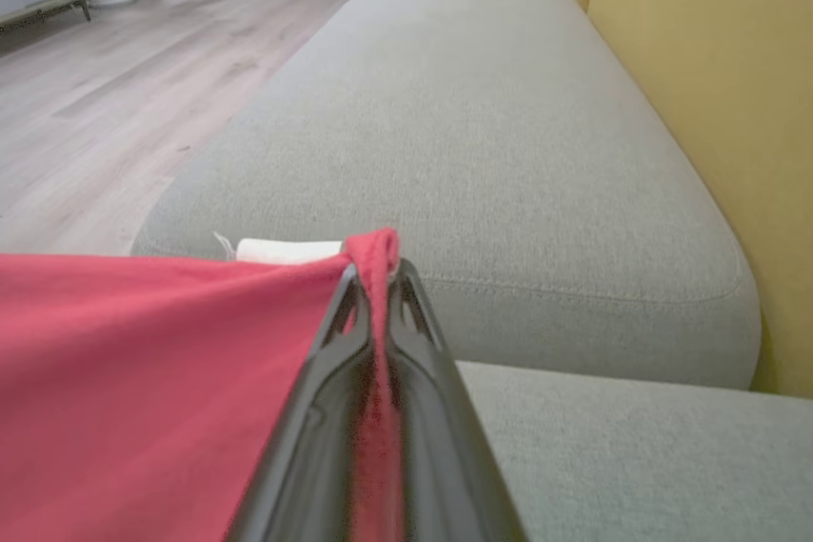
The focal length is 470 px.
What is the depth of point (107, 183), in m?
1.146
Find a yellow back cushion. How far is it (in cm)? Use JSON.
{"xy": [785, 2], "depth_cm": 39.5}
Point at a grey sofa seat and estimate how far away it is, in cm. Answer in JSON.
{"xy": [455, 124], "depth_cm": 49.1}
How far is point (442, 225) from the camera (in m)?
0.384
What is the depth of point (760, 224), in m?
0.397
